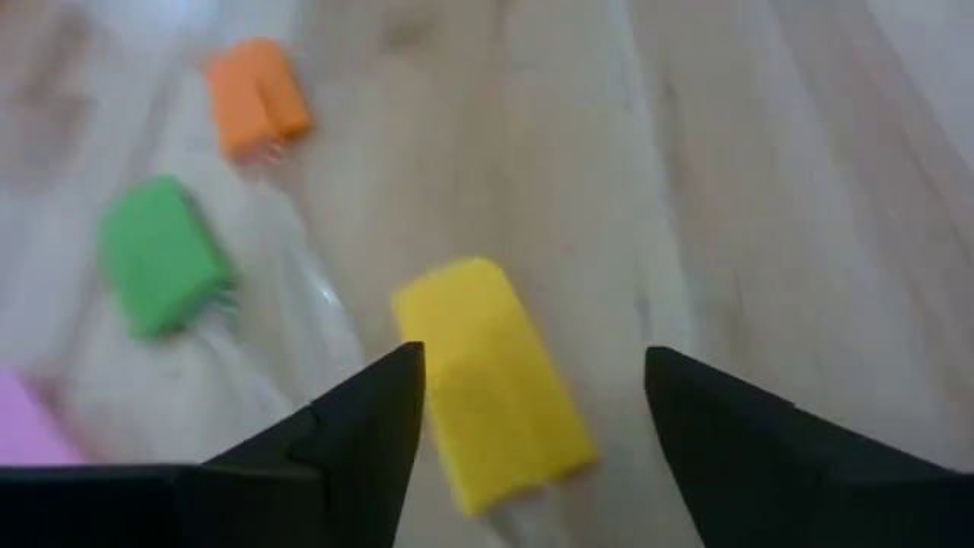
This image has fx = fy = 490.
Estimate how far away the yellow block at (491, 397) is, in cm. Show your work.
Actual size ≈ 5.9 cm
Edge pixels: (434, 269), (532, 487)
Size in pixels = √((532 − 434)² + (487 − 269)²) = 239 px
Distance from the camera = focal length × actual size ÷ size in pixels = 490 × 5.9 ÷ 239 = 12.1 cm
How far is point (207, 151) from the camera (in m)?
0.177
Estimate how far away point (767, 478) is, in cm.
6.7
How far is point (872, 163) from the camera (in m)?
0.125
